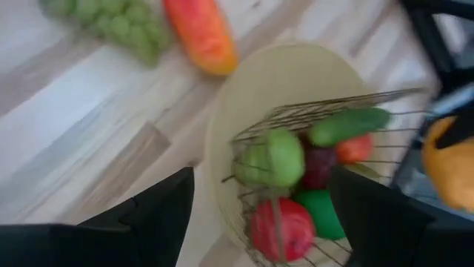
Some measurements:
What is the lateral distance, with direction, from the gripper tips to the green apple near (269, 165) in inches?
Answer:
1.0 in to the right
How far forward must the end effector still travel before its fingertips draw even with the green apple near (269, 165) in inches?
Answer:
6.5 in
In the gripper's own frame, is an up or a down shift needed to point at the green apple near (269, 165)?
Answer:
down
